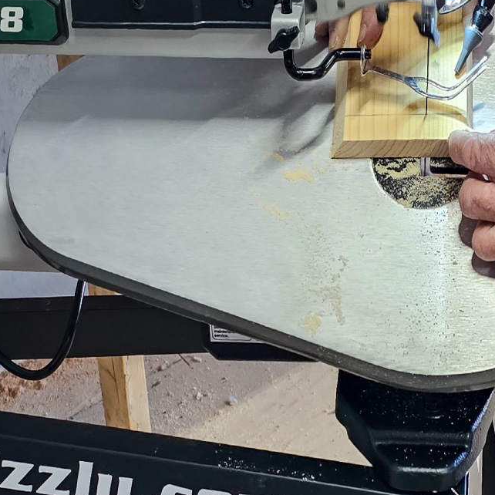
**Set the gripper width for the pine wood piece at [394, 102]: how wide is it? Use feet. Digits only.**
0.3

